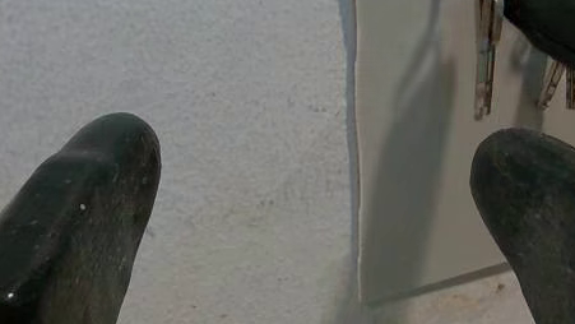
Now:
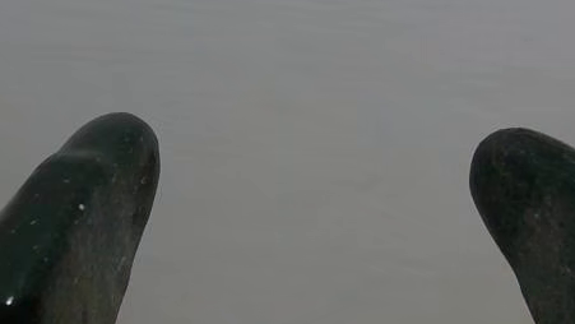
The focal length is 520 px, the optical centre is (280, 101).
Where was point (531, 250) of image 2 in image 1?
on the gripper
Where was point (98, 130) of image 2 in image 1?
on the gripper
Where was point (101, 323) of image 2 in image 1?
on the gripper
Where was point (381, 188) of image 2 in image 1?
out of view
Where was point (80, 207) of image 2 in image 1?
on the gripper
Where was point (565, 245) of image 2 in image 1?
on the gripper
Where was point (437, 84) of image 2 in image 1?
out of view
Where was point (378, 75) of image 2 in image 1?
out of view
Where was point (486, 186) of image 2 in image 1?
on the gripper
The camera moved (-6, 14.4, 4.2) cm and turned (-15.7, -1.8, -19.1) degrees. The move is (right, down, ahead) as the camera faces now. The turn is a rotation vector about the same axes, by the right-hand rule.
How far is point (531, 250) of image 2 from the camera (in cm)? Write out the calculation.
Same point in image 1: it moves with the camera, so can't triangulate
Estimated depth ≈ 8.2 cm
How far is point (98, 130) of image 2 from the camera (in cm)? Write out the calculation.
Same point in image 1: it moves with the camera, so can't triangulate
Estimated depth ≈ 8.9 cm
